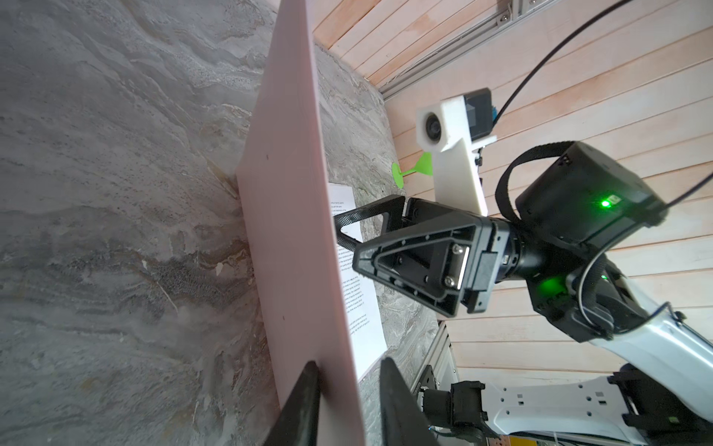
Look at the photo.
Along the camera's viewing axis, the surface at (339, 188) is 47.6 centimeters out.
Measured from the camera, the farther of the surface at (437, 243) and the surface at (202, 245) is the surface at (202, 245).
Between the surface at (553, 411) and the surface at (638, 186), the one more in the foreground is the surface at (638, 186).
